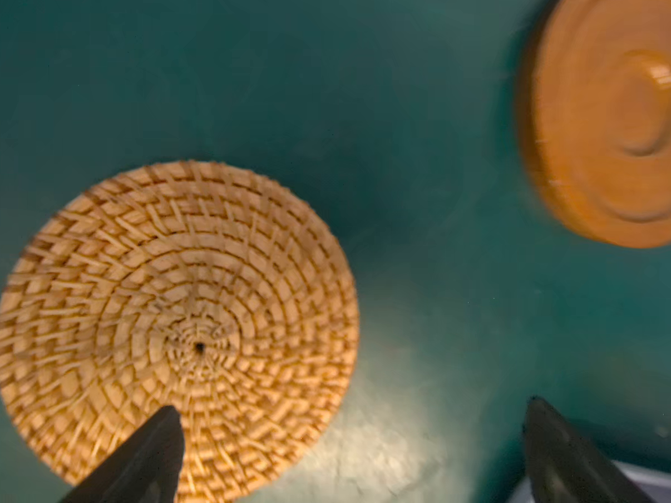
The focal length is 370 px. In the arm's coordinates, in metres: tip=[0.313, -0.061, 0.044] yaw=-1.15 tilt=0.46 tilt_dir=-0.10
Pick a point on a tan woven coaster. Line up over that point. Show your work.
Tan woven coaster: at (176, 326)
Where the gripper would land: (322, 357)
Error right in the picture ≈ -0.045 m
Error up in the picture ≈ 0.015 m
Picture right, in the arm's axes = (cos(yaw), sin(yaw)) = (cos(-1.15), sin(-1.15)) = (0.408, -0.913)
Picture up, in the arm's axes = (-sin(yaw), cos(yaw)) = (0.913, 0.408)
Move = error right × picture right + error up × picture up = -0.045 × (0.408, -0.913) + 0.015 × (0.913, 0.408) = (-0.005, 0.047) m
Target = tip + move = (0.313, -0.061) + (-0.005, 0.047) = (0.308, -0.014) m
Length of the move = √((-0.005)² + 0.047²) = 0.047 m
Lined up before the move (within 0.02 m)? 0.047 ≥ 0.02, so no
